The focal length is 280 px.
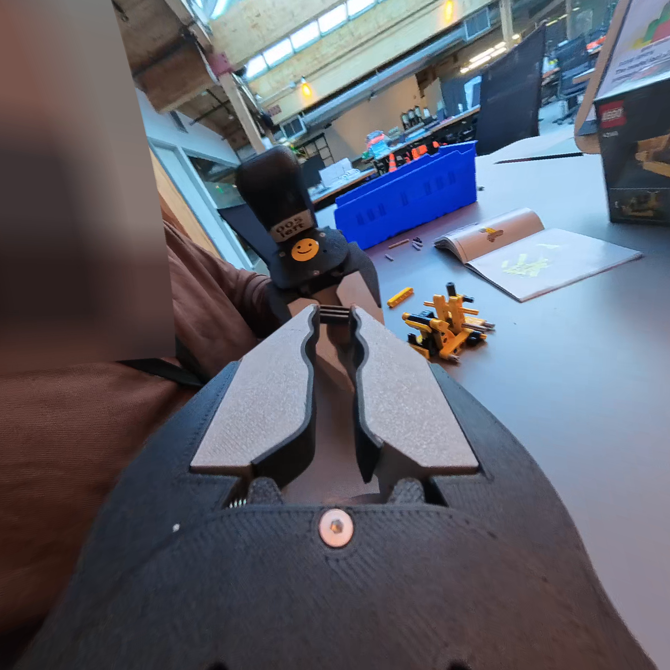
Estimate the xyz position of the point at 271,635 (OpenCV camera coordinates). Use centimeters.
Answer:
(-0.9, 4.1, 3.9)

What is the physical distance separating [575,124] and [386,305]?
33.0 cm

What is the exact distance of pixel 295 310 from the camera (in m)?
0.231

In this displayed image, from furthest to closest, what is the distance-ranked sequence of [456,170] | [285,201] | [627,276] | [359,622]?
[456,170] > [627,276] > [285,201] > [359,622]

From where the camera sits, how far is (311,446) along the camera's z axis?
0.075 m

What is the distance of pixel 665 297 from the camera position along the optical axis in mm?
196

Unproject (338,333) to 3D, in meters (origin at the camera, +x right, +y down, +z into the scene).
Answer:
(0.003, -0.001, 0.231)

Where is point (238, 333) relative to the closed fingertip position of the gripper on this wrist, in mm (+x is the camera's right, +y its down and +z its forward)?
(-128, 12, 221)

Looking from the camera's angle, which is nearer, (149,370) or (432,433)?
(432,433)

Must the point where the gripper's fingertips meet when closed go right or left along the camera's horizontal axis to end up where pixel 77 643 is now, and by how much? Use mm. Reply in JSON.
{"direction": "left", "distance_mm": 35}

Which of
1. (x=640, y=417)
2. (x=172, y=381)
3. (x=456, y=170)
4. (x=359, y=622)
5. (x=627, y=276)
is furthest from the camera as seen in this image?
(x=456, y=170)

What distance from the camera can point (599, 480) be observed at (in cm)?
13.1

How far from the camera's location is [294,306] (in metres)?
0.234

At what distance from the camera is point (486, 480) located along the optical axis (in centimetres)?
6.2

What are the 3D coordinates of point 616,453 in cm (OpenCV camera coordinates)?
(13.7, 5.8, 13.7)

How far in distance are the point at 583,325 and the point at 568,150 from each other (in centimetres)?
58.8

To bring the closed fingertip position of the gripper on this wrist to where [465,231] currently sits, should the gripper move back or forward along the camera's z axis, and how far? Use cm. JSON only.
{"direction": "forward", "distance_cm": 22.0}

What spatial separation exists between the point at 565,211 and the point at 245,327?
44.8 centimetres

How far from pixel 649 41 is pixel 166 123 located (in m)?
5.897

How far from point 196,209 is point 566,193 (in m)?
4.994

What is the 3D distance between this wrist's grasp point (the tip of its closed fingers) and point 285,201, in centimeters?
10.6

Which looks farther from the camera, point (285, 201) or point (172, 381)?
point (172, 381)

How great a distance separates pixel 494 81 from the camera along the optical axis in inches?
56.77

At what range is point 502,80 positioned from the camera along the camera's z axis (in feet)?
4.567

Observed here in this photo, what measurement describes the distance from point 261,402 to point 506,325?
9.23 inches

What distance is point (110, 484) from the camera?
0.212m

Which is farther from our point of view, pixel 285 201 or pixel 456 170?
pixel 456 170
